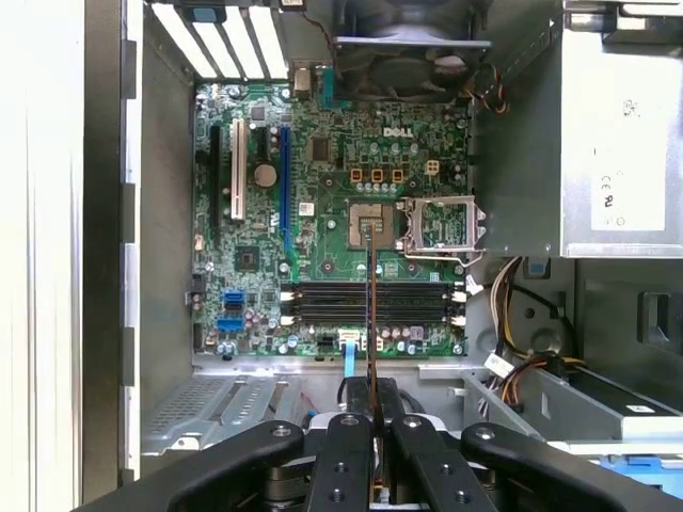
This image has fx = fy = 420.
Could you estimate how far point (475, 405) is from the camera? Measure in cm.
Looks like 36.0 cm.
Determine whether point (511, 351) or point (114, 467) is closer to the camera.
point (114, 467)
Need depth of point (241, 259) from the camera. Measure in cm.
I'd estimate 37.7 cm.
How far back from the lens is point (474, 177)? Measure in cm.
Point (474, 177) sits about 38.5 cm away.
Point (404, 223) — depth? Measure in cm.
37.9 cm from the camera.
